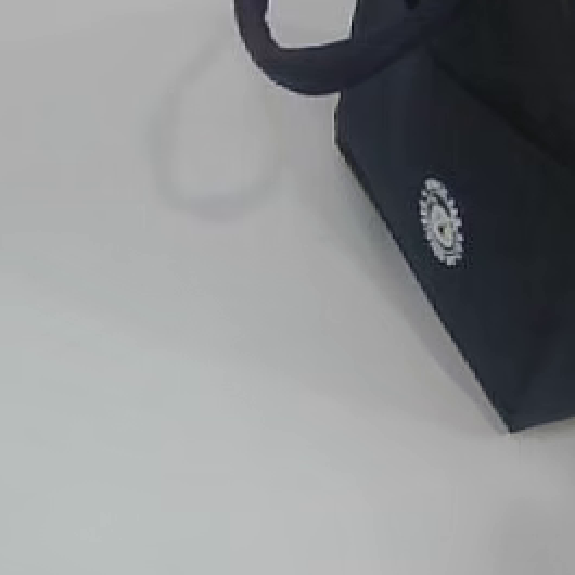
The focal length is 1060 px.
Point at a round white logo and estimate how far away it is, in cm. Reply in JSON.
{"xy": [441, 222], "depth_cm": 43.0}
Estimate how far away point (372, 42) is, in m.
0.350
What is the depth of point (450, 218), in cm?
42.2
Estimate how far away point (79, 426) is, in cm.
45.1
